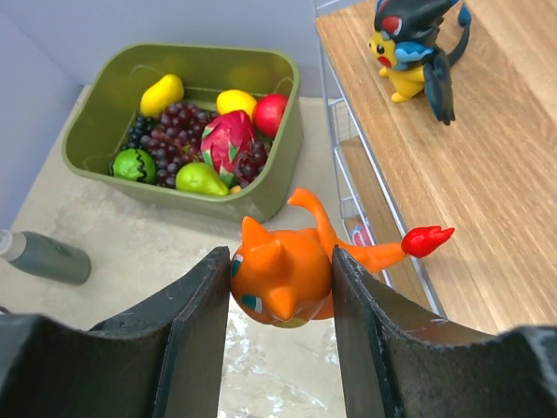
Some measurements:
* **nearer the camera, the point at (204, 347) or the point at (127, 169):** The point at (204, 347).
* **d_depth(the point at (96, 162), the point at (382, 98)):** 459 millimeters.
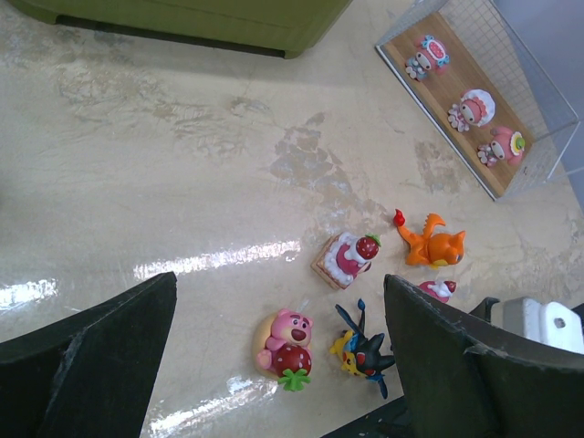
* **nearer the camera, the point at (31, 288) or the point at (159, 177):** The point at (31, 288).
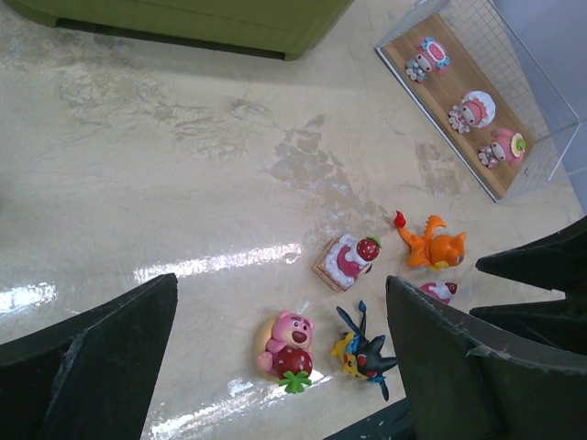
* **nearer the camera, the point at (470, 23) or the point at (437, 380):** The point at (437, 380).
